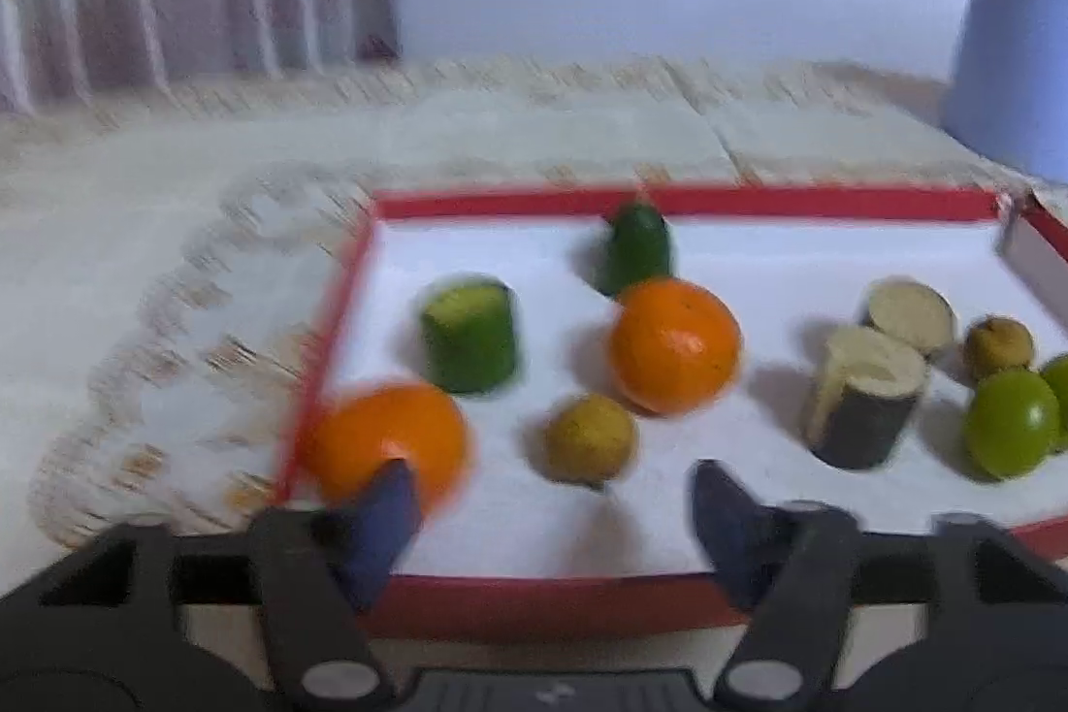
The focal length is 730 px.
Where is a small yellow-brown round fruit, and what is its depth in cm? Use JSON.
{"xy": [593, 437], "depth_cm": 19.1}
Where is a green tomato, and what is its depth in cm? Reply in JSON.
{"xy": [1013, 416], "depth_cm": 19.0}
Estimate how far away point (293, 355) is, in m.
0.256
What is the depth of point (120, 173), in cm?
40.7
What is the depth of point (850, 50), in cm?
101.7
